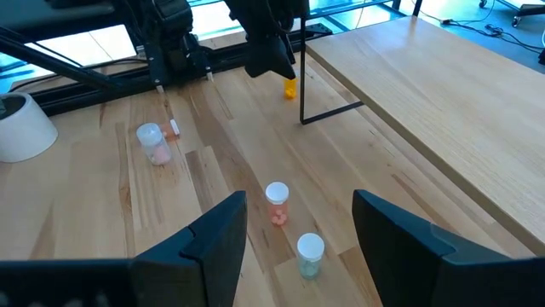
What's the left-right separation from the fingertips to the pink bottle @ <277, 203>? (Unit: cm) 1.2 left
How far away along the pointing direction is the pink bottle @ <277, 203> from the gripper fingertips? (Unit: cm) 17.6
